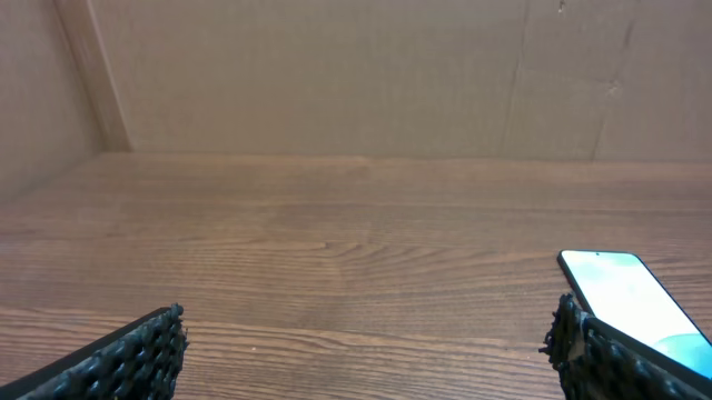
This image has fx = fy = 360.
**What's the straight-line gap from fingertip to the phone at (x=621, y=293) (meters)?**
0.329 m

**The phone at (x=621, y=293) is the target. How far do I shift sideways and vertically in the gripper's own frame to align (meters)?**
0.236 m to the right, then 0.143 m down

